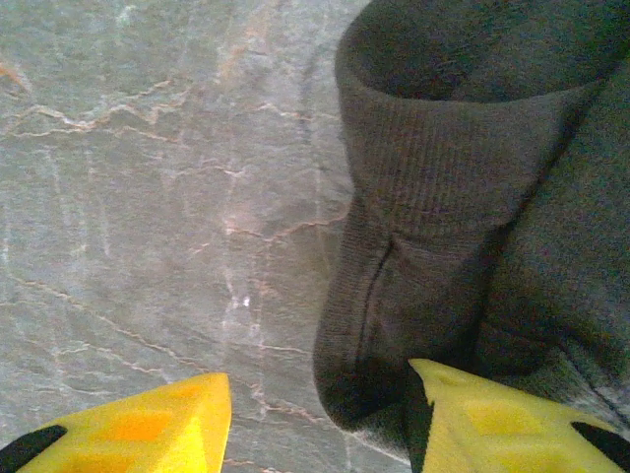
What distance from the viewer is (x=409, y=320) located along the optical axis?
0.083 metres

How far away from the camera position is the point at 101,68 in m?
0.101

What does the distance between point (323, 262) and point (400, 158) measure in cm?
4.2

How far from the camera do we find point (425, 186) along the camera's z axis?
0.069 metres

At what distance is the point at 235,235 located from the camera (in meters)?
0.106

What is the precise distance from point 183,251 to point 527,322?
0.088m

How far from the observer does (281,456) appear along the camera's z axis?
0.125 metres

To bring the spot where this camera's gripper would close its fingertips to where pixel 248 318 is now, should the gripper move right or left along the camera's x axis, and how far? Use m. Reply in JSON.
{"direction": "left", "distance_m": 0.019}

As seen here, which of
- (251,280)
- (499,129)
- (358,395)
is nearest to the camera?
(499,129)

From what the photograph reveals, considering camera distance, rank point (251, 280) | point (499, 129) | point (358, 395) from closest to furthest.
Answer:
point (499, 129), point (358, 395), point (251, 280)

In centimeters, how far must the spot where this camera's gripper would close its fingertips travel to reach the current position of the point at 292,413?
3.3

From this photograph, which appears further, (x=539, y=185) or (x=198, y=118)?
(x=198, y=118)

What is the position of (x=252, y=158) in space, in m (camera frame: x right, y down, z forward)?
(-0.015, -0.020, 0.099)

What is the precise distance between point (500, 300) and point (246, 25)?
83mm

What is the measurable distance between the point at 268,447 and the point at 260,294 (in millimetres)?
55

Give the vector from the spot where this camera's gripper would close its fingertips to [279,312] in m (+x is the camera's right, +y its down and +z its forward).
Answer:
(-0.010, -0.013, 0.017)

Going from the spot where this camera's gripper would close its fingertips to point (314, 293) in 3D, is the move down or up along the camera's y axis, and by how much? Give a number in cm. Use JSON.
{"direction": "up", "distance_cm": 1.9}

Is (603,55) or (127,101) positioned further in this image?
(127,101)

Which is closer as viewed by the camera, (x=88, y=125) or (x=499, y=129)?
(x=499, y=129)

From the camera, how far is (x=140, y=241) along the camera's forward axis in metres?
0.113

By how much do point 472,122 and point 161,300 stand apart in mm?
97

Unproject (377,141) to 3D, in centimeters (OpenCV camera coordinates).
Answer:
(1.2, -1.7, 7.0)

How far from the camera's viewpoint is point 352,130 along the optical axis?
7.3cm

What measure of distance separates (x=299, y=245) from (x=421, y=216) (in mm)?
40

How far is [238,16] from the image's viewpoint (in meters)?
0.090

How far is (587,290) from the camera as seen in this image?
70mm

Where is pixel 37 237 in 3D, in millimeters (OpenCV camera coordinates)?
(-86, 0, 121)
